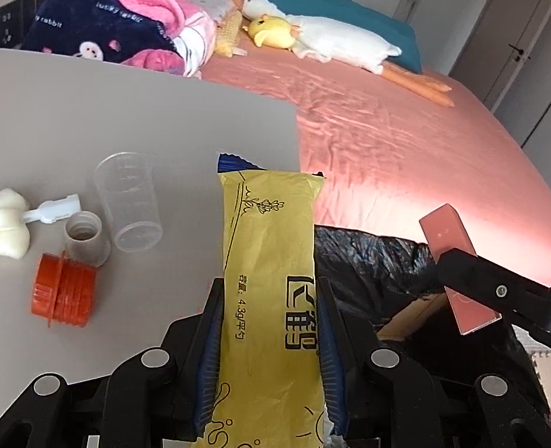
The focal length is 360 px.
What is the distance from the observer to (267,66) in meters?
1.216

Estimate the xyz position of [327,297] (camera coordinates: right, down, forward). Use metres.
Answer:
(0.016, 0.023, 0.108)

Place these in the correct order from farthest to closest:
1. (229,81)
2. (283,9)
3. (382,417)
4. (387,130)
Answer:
(283,9) → (387,130) → (229,81) → (382,417)

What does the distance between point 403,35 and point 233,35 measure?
1.064 meters

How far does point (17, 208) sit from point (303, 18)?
1.603m

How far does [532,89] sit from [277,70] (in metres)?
2.206

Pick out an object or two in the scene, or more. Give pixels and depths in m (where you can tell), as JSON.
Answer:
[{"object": "yellow sachet", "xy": [265, 306], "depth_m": 0.110}, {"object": "clear cup", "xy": [129, 201]}]

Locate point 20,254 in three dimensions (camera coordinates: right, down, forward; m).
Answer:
(-0.164, 0.021, 0.188)

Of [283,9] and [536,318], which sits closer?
[536,318]

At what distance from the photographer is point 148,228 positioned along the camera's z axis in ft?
0.742

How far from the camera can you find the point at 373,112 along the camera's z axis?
123.0 centimetres

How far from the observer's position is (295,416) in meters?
0.099

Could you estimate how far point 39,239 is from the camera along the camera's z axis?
0.672 ft

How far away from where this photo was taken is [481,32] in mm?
2558

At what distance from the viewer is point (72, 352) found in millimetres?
169

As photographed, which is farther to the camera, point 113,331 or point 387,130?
point 387,130

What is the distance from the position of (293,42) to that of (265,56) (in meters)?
0.203

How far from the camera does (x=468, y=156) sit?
1244 millimetres
